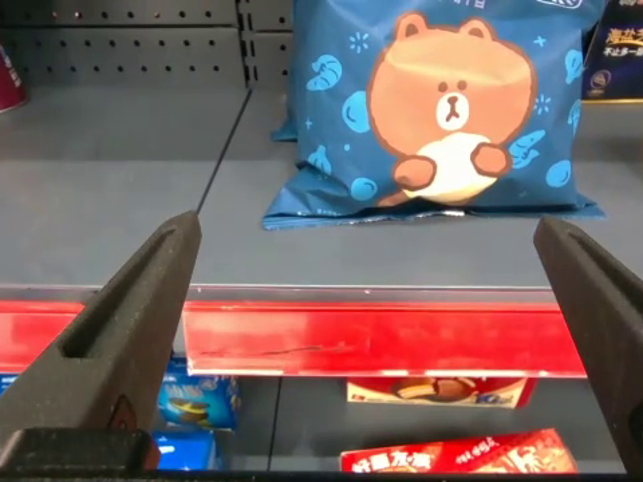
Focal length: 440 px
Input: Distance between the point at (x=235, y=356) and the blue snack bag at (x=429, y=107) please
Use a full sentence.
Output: From the point at (x=235, y=356) to the blue snack bag at (x=429, y=107) it is 19 centimeters.
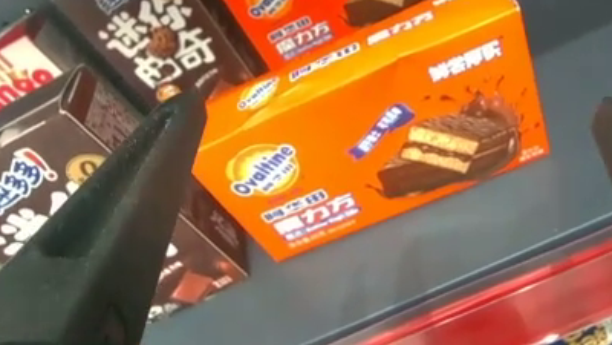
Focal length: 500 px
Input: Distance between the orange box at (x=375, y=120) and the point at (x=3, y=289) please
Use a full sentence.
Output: From the orange box at (x=375, y=120) to the point at (x=3, y=289) it is 19 centimeters.
